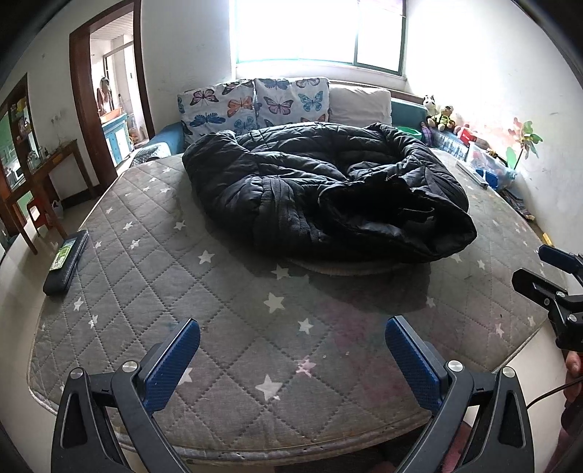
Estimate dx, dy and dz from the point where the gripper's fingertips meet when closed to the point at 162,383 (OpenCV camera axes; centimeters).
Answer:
(-5.2, 1.7, -6.3)

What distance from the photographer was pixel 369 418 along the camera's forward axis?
0.164 m

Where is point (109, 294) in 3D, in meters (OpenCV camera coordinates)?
(-0.273, 0.062, 0.249)

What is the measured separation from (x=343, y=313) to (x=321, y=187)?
0.175 metres

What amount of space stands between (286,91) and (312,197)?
1.623 meters

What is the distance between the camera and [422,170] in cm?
34.1

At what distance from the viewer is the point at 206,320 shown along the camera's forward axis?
23.6 cm

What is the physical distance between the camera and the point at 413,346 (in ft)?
0.264

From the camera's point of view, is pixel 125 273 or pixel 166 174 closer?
pixel 125 273

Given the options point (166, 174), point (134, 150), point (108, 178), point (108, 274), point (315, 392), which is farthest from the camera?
point (134, 150)

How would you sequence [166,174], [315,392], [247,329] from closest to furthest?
[315,392], [247,329], [166,174]

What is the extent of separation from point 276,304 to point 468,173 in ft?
2.437

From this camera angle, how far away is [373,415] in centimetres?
16.5

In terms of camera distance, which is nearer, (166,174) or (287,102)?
(166,174)

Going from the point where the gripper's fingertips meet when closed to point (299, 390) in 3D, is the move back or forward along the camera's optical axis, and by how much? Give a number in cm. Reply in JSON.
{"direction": "forward", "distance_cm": 5.6}

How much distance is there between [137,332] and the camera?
0.216 metres

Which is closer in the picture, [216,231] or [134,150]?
[216,231]

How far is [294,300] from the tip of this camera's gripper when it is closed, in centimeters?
12.7

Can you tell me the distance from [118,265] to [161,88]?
1.960 meters

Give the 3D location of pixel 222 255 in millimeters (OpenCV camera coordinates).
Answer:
(-97, 4, 303)

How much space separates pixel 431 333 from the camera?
0.215m

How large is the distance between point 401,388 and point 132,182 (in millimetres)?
736

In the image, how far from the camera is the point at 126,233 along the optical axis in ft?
1.126

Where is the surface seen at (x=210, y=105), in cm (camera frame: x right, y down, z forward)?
(-62.5, -113.1, 136.7)

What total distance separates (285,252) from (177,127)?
1.731m

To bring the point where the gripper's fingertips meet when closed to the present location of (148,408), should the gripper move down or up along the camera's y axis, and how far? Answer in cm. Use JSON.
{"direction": "down", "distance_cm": 2.1}

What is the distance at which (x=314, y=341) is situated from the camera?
22.2cm
